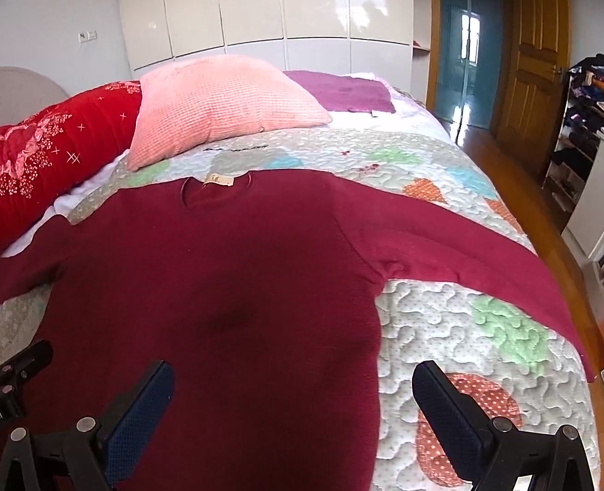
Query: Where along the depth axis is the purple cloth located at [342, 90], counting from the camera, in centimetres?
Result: 73.6 centimeters.
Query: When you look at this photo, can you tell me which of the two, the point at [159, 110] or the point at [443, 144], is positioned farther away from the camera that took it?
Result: The point at [443, 144].
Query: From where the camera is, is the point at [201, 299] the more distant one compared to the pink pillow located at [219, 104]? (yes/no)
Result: No.
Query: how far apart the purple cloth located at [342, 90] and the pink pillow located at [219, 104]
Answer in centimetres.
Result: 43.8 centimeters.
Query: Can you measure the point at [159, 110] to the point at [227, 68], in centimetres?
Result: 15.2 centimeters.
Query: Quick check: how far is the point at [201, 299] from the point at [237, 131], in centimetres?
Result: 39.1 centimeters.
